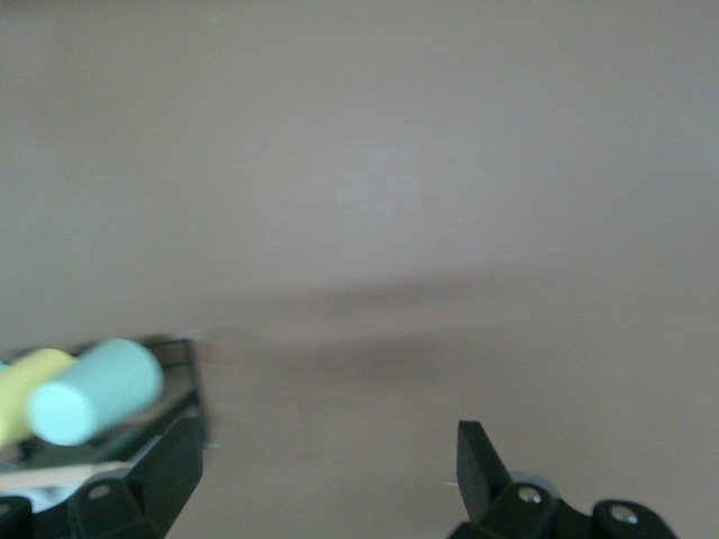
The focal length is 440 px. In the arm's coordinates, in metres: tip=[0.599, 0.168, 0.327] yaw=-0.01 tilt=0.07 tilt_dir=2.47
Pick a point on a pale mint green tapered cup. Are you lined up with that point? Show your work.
Pale mint green tapered cup: pixel (114, 381)
Spot straight below the gripper: (367, 303)
Offset right in the image ≈ -0.217 m
Offset up in the image ≈ -0.050 m
Image right, in the arm's axes = (cos(yaw), sin(yaw)) = (cos(-0.01), sin(-0.01)) = (1.000, -0.010)
Image up, in the arm's axes = (-sin(yaw), cos(yaw)) = (0.010, 1.000)
Move = offset right × image right + offset up × image up = -0.217 × (1.000, -0.010) + (-0.050) × (0.010, 1.000) = (-0.217, -0.048) m
New position = tip + move = (0.599, 0.168) + (-0.217, -0.048) = (0.382, 0.120) m
Distance to move = √((-0.217)² + (-0.048)²) = 0.222 m
Lined up (within 0.02 m)? 0.222 ≥ 0.02, so no
